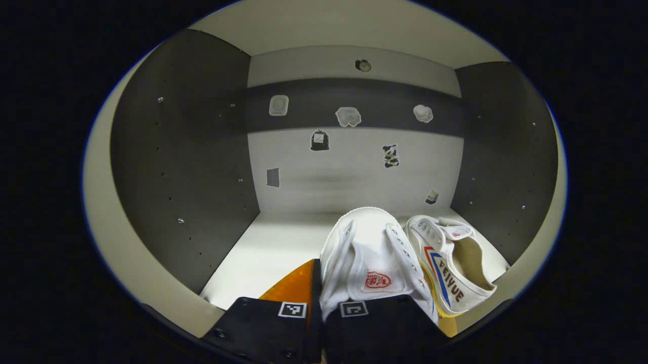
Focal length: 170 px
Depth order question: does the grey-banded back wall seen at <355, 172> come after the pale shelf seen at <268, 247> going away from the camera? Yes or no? yes
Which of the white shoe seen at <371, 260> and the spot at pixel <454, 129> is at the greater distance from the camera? the spot at pixel <454, 129>
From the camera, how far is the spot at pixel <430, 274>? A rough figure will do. 14 cm
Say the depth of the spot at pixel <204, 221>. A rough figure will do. 18 cm
